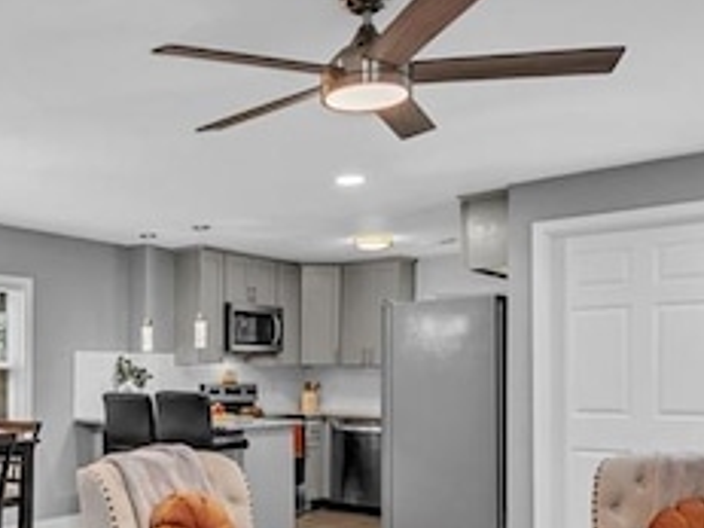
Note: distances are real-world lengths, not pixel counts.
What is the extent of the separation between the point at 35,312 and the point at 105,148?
97.2 inches

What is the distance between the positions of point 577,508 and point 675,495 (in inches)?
67.9

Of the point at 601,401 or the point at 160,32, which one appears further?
the point at 601,401

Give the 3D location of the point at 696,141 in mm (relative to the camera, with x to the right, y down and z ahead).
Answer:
(1549, -543, 4646)

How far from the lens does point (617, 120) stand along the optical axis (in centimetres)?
419

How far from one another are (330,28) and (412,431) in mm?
3280

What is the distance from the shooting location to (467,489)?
5.40 meters

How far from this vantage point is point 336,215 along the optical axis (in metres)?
6.08

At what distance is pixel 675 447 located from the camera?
15.8 feet

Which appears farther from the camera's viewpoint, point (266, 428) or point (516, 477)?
point (266, 428)

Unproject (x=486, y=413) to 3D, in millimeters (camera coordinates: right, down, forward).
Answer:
(750, 919, 5404)

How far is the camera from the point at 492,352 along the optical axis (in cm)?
544

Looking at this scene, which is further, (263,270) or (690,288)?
(263,270)

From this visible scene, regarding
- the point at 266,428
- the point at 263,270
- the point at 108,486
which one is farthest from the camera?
the point at 263,270

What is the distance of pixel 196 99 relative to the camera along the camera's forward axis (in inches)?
137

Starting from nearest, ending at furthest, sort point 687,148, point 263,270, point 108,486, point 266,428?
point 108,486 → point 687,148 → point 266,428 → point 263,270

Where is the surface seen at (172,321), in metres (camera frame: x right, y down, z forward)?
(-1.57, 0.51, 7.25)

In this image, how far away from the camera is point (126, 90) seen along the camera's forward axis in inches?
131

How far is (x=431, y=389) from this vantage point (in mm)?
5556

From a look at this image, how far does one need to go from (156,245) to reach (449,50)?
14.6ft

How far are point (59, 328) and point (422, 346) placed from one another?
2.73 meters

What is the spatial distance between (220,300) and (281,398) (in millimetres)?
1654

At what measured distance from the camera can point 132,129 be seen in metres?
3.83
